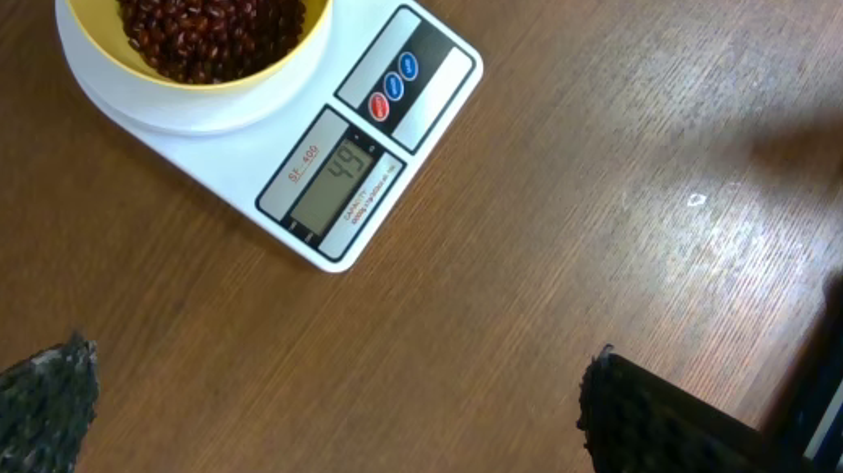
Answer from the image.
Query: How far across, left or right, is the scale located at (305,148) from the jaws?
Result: 0.9 in left
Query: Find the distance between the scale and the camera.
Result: 11.1 in
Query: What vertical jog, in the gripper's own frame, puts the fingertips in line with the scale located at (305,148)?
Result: 1.2 in down
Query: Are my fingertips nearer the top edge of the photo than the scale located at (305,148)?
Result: no
